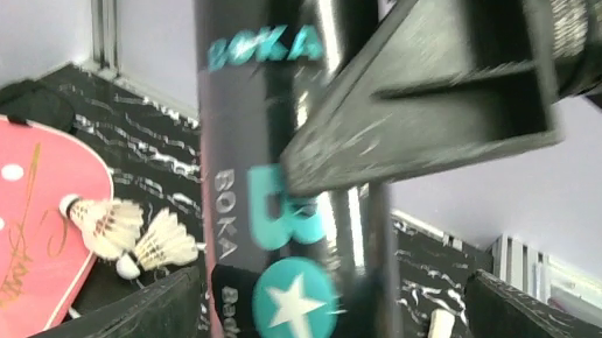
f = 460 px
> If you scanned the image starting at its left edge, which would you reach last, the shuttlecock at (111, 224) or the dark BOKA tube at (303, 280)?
the dark BOKA tube
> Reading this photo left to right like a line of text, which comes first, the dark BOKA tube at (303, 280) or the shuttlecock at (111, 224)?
the shuttlecock
